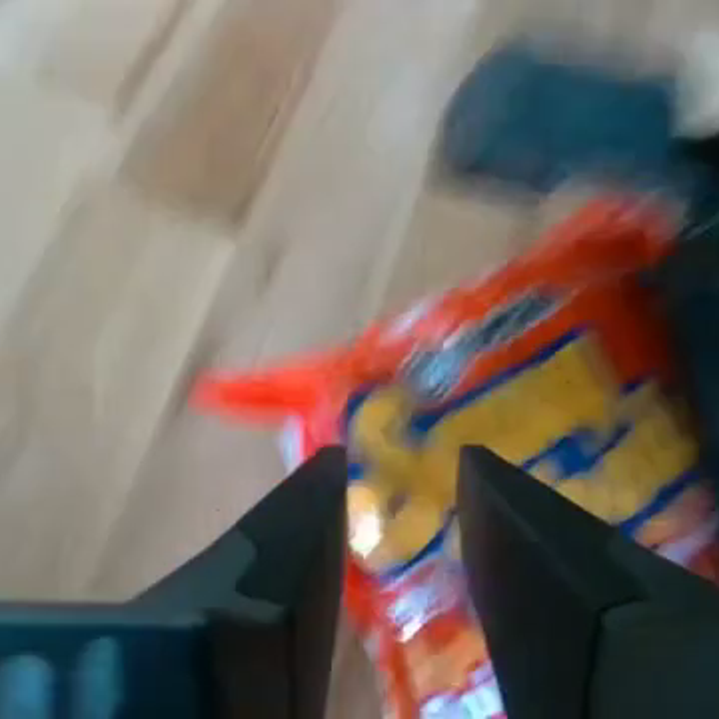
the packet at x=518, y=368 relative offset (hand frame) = 2.7 cm right, 0.4 cm up and 4.1 cm forward
